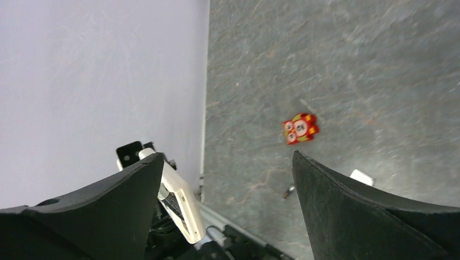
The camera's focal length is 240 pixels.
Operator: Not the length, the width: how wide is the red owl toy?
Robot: 2.6 inches
